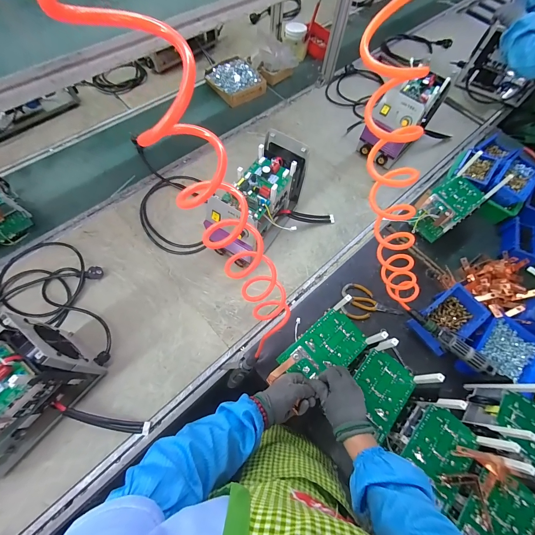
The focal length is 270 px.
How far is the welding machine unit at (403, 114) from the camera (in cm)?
95.9
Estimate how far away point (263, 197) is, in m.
0.71
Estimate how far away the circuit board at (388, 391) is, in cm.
57.3
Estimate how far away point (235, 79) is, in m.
1.09
